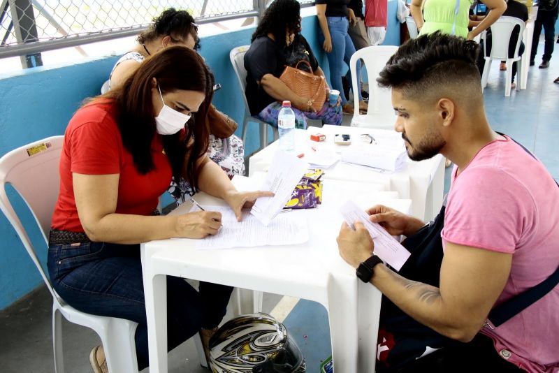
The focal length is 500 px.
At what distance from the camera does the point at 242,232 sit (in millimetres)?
1476

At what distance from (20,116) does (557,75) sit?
7.25 meters

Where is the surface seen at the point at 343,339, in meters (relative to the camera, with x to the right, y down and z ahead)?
(0.17, 0.40, 1.28)

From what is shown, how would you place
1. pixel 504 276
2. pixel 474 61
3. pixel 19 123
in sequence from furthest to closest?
pixel 19 123, pixel 474 61, pixel 504 276

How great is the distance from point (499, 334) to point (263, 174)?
1.03 m

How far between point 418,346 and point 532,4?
6725 millimetres

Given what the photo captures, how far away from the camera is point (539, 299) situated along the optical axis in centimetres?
117

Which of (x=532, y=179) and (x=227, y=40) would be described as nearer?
(x=532, y=179)

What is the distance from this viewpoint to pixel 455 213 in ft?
3.69

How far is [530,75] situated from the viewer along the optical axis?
7.20 metres

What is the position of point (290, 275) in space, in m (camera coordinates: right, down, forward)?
(0.03, 0.22, 1.23)

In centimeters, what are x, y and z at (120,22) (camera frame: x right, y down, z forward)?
(-97, -100, 302)

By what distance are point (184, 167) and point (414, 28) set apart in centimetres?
662

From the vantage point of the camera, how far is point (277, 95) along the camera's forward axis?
3547mm

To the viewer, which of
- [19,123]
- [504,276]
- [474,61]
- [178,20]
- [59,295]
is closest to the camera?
[504,276]

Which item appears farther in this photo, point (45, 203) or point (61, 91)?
point (61, 91)

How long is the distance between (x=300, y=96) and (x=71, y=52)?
1573mm

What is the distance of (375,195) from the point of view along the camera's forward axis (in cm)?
170

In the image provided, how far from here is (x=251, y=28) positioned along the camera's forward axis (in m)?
4.15

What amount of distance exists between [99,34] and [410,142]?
215 centimetres

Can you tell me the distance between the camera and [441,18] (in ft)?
12.3

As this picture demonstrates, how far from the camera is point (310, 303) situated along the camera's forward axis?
2312 millimetres

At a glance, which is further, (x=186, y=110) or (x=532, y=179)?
(x=186, y=110)
